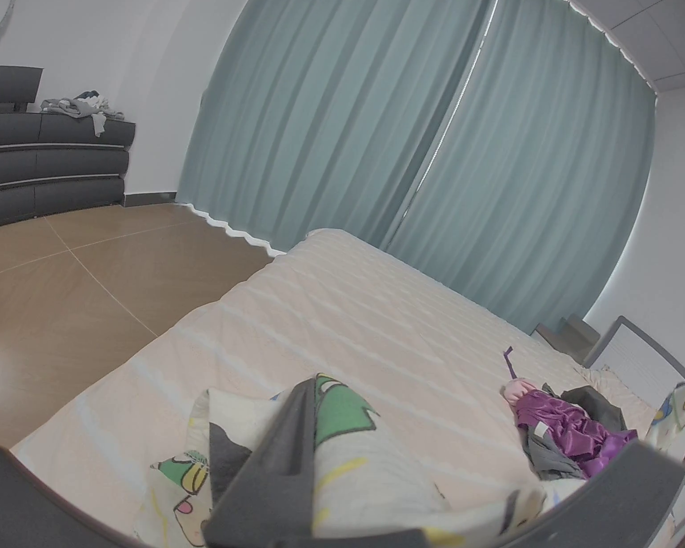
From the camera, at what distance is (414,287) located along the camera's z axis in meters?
0.808

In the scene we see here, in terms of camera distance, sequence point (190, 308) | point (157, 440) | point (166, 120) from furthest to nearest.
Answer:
point (166, 120) → point (190, 308) → point (157, 440)

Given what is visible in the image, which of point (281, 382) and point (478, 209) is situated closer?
point (281, 382)

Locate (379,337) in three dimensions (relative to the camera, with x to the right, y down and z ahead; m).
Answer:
(0.070, 0.117, 0.423)

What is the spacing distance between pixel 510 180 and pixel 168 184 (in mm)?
2315

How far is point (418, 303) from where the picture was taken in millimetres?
678

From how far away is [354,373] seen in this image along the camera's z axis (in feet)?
1.023

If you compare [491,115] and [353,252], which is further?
[491,115]

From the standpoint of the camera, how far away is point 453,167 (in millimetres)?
1190

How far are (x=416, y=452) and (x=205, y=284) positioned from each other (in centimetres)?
101.5

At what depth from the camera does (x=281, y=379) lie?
9.70 inches

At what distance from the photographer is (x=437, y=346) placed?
19.36 inches

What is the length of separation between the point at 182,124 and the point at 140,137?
327mm

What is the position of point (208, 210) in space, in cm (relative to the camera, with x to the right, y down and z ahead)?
(-101.6, -48.4, 153.3)

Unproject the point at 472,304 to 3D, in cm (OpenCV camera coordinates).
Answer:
(61.5, 14.5, 102.1)

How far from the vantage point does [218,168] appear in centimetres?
140.8

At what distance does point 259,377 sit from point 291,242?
136.1 centimetres

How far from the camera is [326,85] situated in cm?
114.5

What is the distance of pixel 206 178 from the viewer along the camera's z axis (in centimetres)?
143.9

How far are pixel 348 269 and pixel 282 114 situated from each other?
3.997 ft

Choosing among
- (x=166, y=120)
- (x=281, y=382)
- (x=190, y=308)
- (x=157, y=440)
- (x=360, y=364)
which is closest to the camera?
(x=157, y=440)

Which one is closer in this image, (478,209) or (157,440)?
(157,440)

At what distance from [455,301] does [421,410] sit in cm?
70.9
